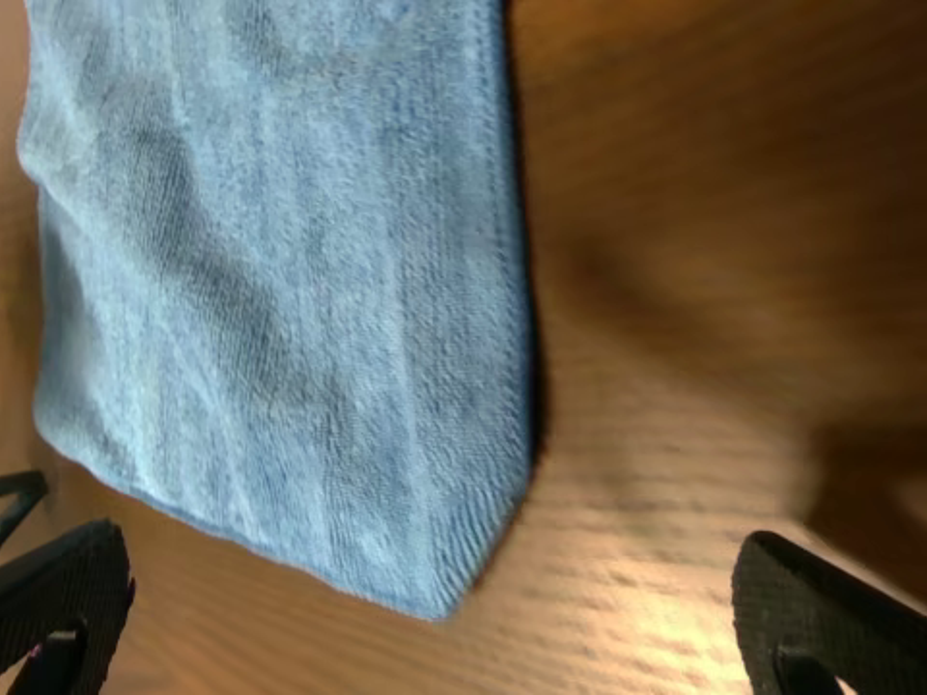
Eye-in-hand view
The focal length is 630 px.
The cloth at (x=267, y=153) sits 14 cm from the gripper's fingertips.
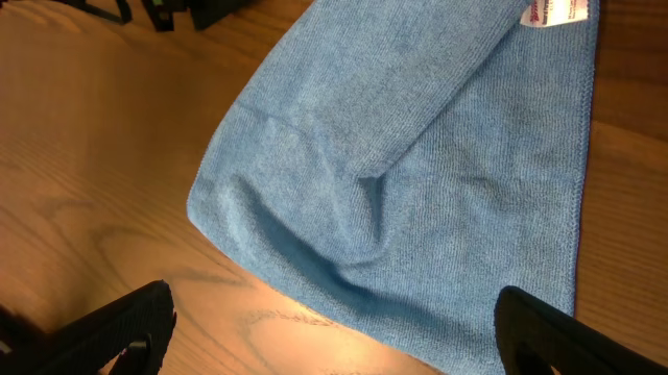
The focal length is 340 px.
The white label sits 22 cm from the gripper's fingertips.
